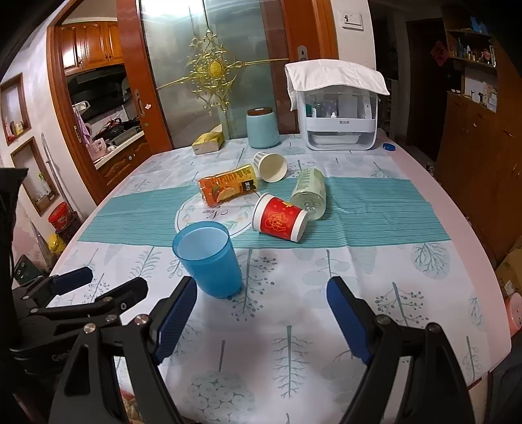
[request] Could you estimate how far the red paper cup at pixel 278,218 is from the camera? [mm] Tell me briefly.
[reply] Roughly 303 millimetres from the viewpoint.
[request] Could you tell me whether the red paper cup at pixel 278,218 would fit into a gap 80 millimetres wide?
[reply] yes
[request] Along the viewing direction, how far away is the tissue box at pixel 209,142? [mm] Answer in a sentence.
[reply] It's roughly 678 millimetres from the lens.
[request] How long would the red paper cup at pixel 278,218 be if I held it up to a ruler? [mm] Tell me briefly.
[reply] Approximately 84 millimetres.
